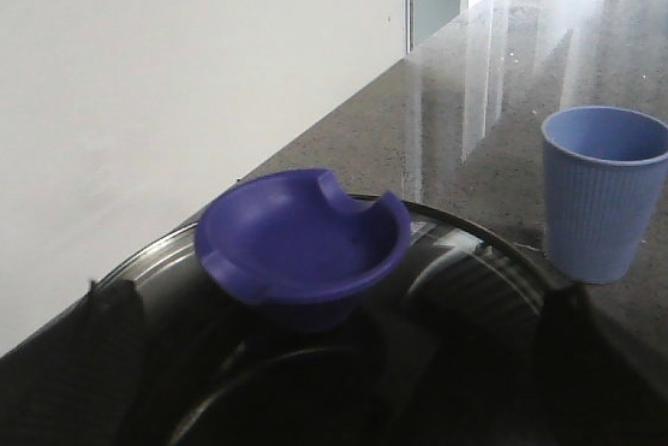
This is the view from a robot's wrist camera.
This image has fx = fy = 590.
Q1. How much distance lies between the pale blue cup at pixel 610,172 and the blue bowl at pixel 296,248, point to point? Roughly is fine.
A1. Looks like 258 mm.

